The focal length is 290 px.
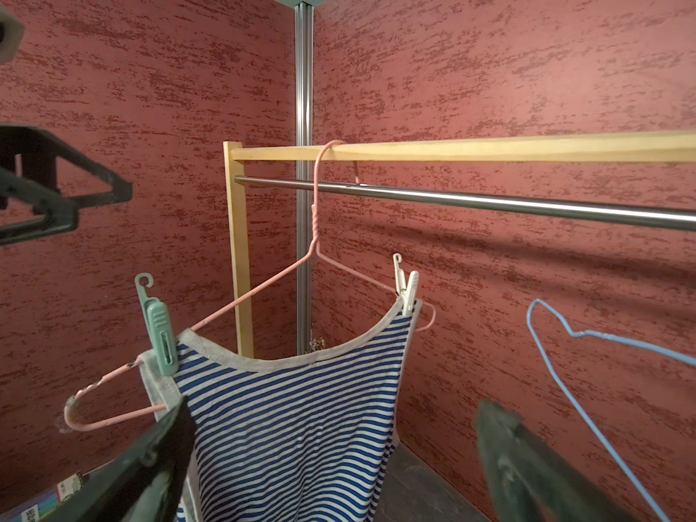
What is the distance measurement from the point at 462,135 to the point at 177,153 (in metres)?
0.565

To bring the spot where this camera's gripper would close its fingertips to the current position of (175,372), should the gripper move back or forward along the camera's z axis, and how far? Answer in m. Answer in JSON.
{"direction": "forward", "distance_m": 0.135}

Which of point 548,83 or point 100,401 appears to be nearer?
point 548,83

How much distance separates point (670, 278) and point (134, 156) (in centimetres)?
84.0

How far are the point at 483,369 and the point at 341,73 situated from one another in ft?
2.128

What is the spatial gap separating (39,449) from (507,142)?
2.956 ft

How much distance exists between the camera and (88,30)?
47.1 cm

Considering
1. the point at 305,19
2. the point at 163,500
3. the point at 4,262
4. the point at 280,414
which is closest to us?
the point at 163,500

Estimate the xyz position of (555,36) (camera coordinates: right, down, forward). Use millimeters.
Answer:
(265, -269, 385)

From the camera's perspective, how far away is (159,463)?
7.5 centimetres

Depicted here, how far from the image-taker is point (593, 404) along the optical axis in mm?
423

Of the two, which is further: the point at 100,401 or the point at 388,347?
the point at 100,401

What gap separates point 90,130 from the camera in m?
0.500

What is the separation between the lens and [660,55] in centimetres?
32.7

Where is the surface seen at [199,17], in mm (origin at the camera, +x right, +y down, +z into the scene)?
(-307, -468, 576)

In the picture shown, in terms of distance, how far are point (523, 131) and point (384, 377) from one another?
37.7 cm

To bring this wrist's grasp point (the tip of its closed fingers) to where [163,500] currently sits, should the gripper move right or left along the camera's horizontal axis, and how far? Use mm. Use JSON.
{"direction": "left", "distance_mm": 46}

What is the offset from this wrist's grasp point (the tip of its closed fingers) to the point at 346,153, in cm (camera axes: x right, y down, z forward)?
(0.3, -14.1, 17.1)

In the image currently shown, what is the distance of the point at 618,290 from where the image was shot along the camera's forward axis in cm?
38.4

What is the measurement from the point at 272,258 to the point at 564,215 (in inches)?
28.78

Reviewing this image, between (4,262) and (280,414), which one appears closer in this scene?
(280,414)

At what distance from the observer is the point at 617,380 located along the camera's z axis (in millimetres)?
401

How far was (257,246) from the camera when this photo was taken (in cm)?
78.3

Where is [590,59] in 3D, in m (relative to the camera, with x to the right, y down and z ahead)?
(0.292, -0.227, 0.365)

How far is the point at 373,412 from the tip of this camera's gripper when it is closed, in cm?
32.6

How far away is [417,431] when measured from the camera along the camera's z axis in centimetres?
67.6

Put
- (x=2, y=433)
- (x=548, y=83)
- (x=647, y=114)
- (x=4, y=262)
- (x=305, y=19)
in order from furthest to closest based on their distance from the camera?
(x=305, y=19) > (x=2, y=433) > (x=4, y=262) > (x=548, y=83) > (x=647, y=114)
